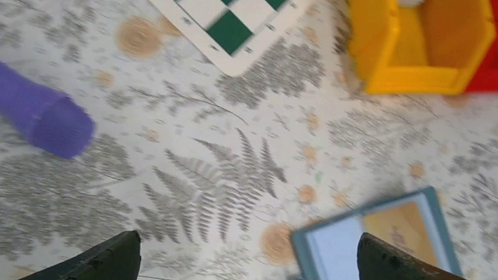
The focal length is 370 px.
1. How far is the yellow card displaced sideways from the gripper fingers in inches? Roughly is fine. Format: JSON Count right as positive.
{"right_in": 6}
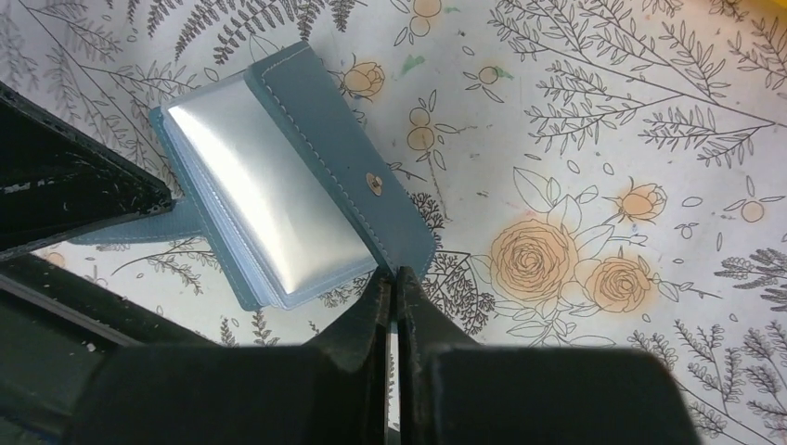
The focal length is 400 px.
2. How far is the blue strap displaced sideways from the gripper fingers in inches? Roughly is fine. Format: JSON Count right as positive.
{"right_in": -4}
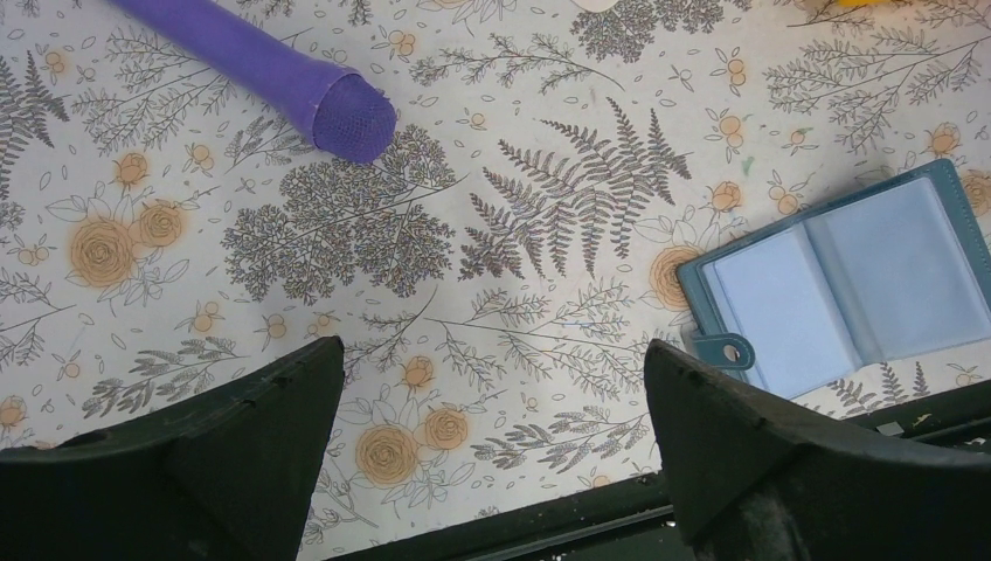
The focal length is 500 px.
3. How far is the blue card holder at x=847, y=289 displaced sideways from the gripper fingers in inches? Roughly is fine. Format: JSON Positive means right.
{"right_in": 8}
